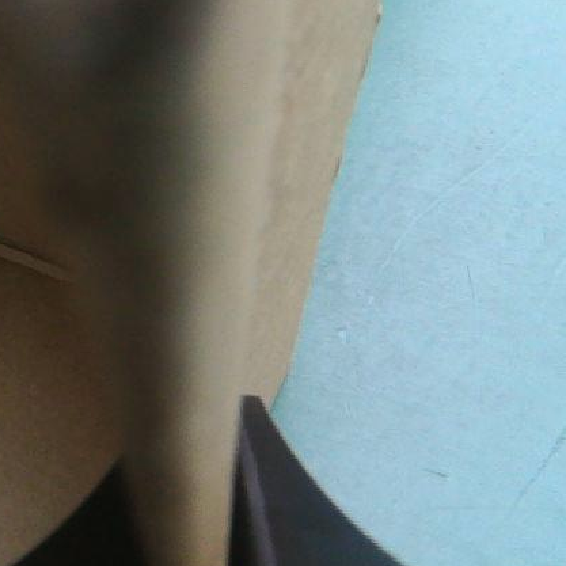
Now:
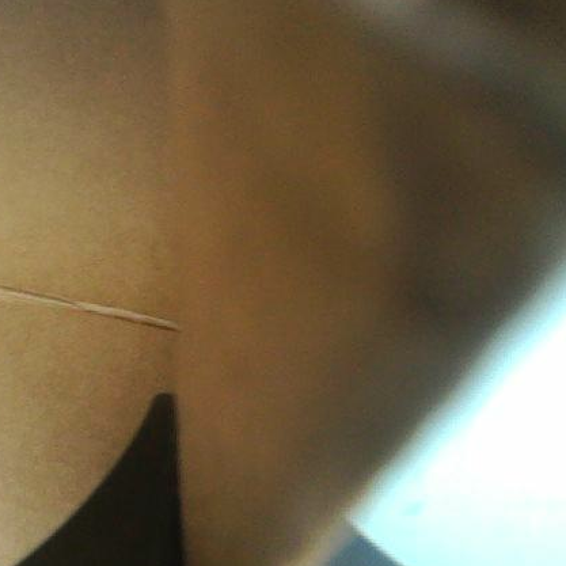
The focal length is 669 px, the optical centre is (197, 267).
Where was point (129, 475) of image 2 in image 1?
on the gripper
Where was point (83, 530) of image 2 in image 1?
on the gripper
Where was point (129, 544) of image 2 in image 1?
on the gripper
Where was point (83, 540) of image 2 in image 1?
on the gripper
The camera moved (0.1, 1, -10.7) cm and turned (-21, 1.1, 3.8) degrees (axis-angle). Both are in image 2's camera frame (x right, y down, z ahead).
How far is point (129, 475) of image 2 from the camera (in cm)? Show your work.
In image 1: it moves with the camera, so can't triangulate
Depth by eye ≈ 8.9 cm
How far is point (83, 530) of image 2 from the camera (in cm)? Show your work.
In image 1: it moves with the camera, so can't triangulate
Depth by eye ≈ 7.7 cm
